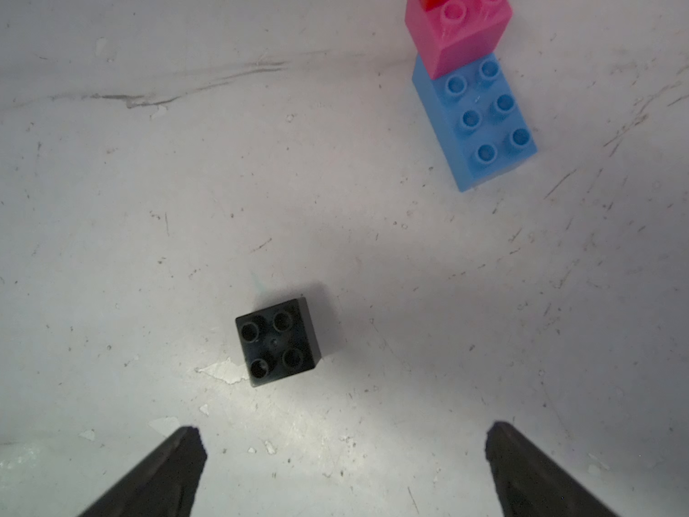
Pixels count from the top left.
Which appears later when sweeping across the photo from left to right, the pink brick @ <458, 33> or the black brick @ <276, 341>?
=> the pink brick
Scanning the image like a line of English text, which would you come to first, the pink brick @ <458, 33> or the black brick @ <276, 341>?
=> the black brick
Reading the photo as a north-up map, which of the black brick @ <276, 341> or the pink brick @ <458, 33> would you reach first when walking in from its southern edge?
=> the black brick
